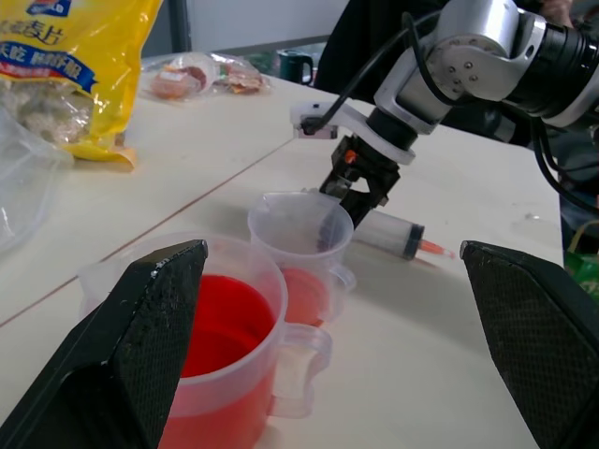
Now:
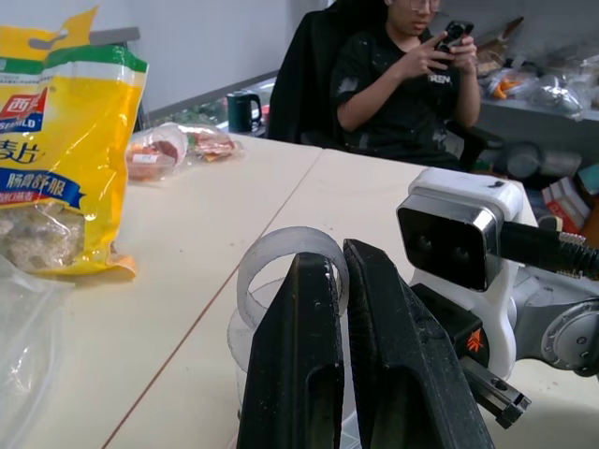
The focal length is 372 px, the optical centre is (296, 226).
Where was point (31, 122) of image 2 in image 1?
[59, 7]
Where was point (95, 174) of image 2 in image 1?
[110, 65]
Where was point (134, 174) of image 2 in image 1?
[159, 90]
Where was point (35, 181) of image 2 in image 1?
[53, 59]
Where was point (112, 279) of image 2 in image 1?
[113, 168]
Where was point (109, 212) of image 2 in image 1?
[118, 105]
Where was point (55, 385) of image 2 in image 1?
[36, 234]
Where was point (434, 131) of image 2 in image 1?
[485, 111]
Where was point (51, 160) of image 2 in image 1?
[71, 43]
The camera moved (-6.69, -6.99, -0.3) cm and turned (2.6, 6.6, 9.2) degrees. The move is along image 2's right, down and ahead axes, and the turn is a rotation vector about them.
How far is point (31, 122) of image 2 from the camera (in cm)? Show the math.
Same point in image 1: (59, 7)
Lens distortion: small
Corrected for the turn = (59, 7) rotated by (-2.6, -6.6, -9.2) degrees = (-33, 57)
Disparity in y = 57 - 122 = -65 px
Pixels from centre = 57 - 226 = -169 px
Depth = (focal length * move down - pixels from centre * move ahead) / disparity = (372 * (-6.99) - (-169) * (-0.3)) / (-65) = (-2600.28 - 50.7) / (-65) = -2650.98 / (-65) = 40.8 cm
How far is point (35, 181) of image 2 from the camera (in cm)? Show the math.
Same point in image 1: (53, 59)
Lens distortion: small
Corrected for the turn = (53, 59) rotated by (-2.6, -6.6, -9.2) degrees = (-33, 112)
Disparity in y = 112 - 181 = -69 px
Pixels from centre = 112 - 226 = -114 px
Depth = (focal length * move down - pixels from centre * move ahead) / disparity = (372 * (-6.99) - (-114) * (-0.3)) / (-69) = (-2600.28 - 34.2) / (-69) = -2634.48 / (-69) = 38.2 cm
